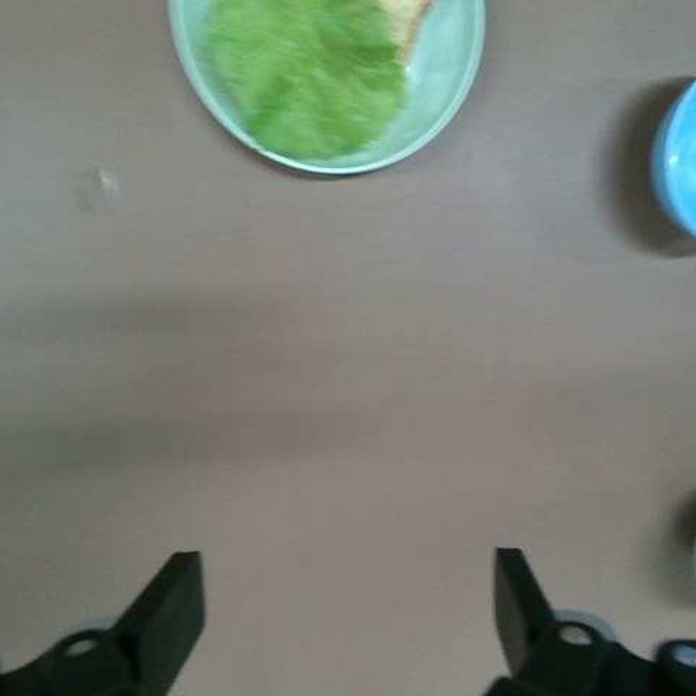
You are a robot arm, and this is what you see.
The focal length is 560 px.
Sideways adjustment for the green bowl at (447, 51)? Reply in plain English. Measured left/right from the fingertips, the green bowl at (447, 51) sits 52 millimeters to the right.
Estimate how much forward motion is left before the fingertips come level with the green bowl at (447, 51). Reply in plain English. Only counting the approach direction, the green bowl at (447, 51) is forward of the fingertip plane by 246 millimeters.
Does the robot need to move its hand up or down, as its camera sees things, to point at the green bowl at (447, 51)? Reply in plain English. For pointing at the green bowl at (447, 51), the required shift in the wrist image is up.
